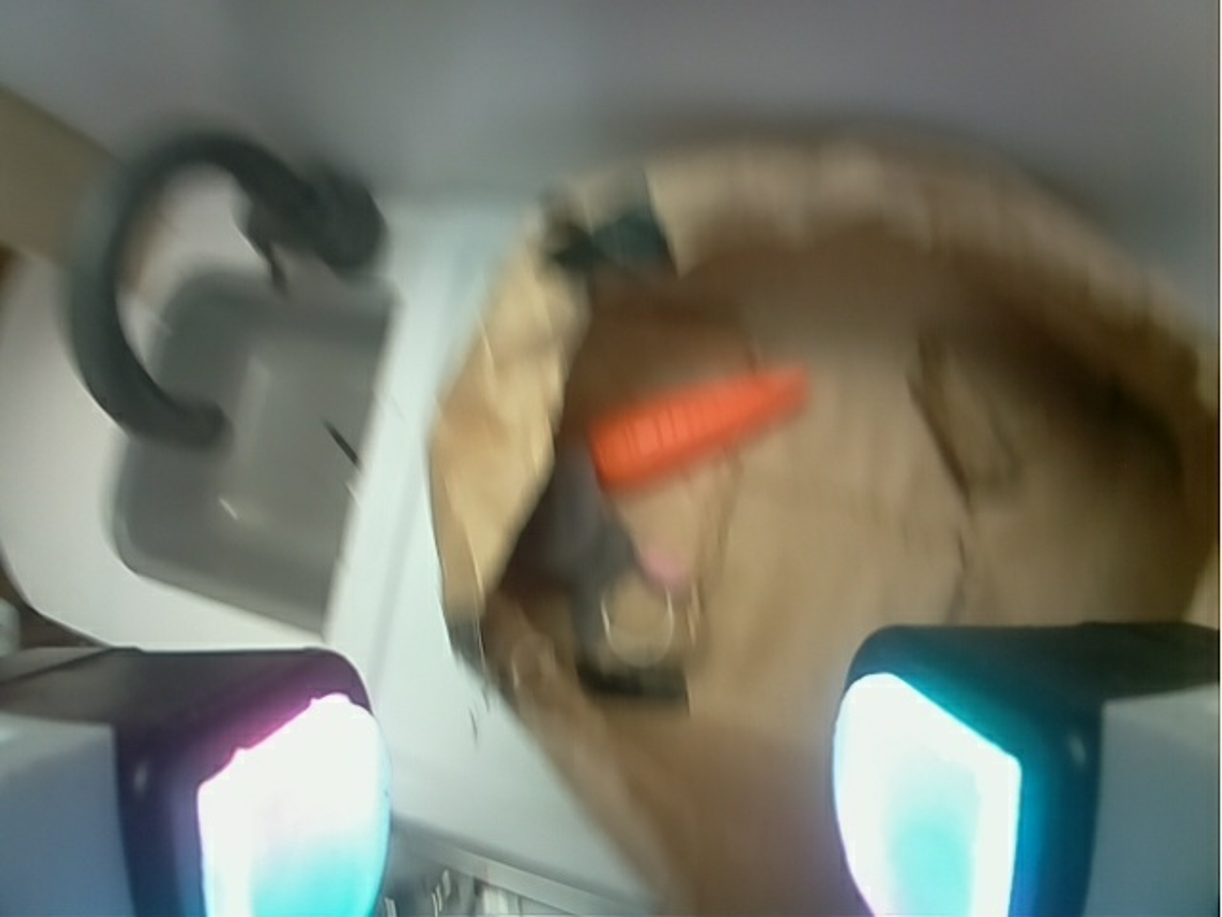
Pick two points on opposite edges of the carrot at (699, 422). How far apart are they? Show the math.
Physical size ≈ 3.3 cm
Opposite edges: (686, 389), (713, 454)
Size in pixels = √((713 − 686)² + (454 − 389)²) = 70 px
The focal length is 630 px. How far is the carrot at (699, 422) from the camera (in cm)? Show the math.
Distance = focal length × physical size / size in pixels = 630 × 3.3 / 70 = 29.7 cm
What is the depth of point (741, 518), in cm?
28.7
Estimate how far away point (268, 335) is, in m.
0.38
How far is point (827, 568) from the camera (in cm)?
27.9
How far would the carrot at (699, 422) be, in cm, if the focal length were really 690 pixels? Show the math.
Distance = focal length × physical size / size in pixels = 690 × 3.3 / 70 = 32.5 cm
